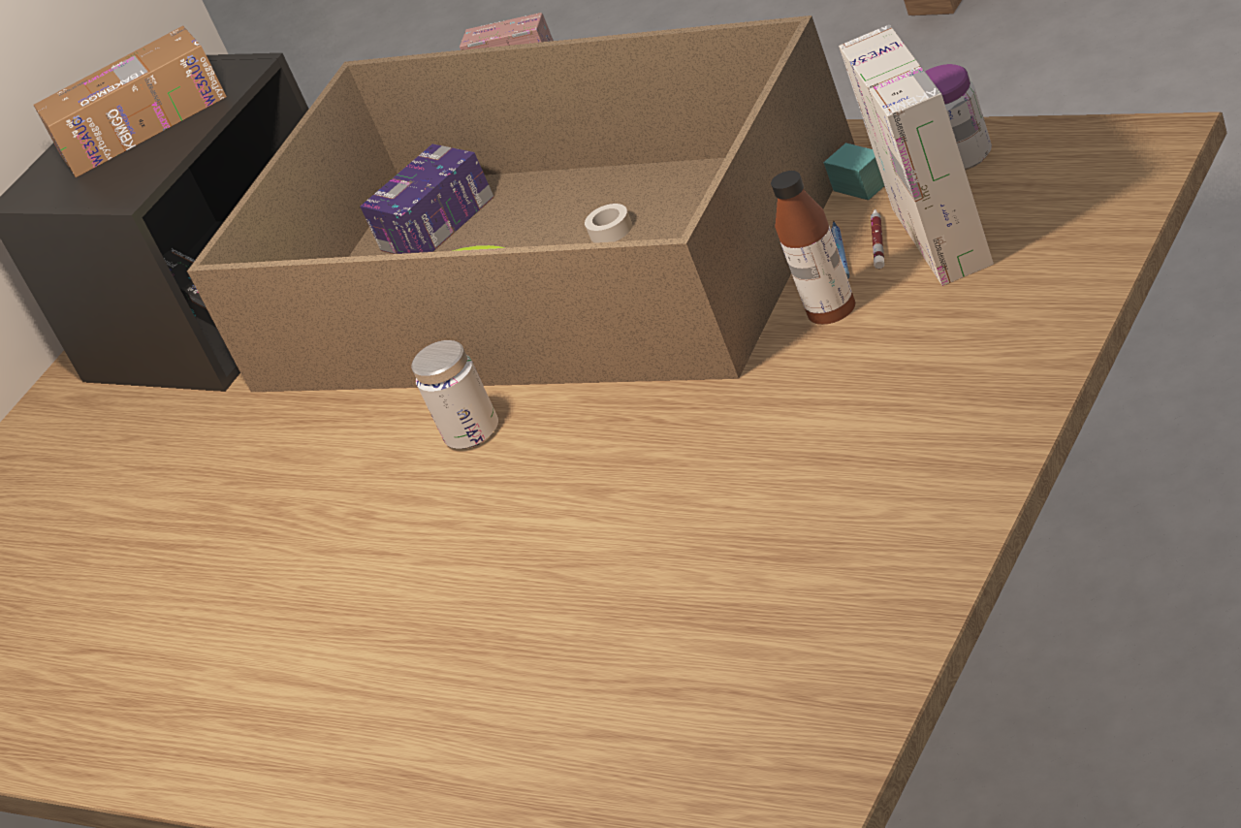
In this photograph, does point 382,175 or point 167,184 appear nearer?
point 167,184

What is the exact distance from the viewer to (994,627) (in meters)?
3.154

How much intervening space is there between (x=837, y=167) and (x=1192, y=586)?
70.1cm

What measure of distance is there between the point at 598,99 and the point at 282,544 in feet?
2.158

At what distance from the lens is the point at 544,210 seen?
301.2 cm

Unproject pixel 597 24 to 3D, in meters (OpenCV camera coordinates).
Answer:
(-0.041, -0.694, 4.706)

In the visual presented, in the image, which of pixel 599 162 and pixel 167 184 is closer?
pixel 167 184

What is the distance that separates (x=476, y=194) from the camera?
305.2 centimetres

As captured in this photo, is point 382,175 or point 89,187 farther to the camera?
point 382,175

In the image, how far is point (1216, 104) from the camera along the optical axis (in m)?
3.862

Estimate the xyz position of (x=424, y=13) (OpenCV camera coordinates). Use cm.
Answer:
(-37.0, -75.6, 497.7)

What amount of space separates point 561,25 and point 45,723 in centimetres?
243.9

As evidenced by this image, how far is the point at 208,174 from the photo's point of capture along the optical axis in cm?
318.1

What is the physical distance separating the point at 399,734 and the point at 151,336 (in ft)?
2.435

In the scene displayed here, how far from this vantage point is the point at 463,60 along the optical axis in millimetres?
3015

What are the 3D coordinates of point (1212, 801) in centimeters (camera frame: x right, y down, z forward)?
(63.5, 41.6, 283.1)

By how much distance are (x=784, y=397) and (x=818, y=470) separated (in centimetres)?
13.1

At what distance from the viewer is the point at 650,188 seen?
2.973 meters

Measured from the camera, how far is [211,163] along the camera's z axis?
3.165m

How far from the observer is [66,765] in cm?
250.9

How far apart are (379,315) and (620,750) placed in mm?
681
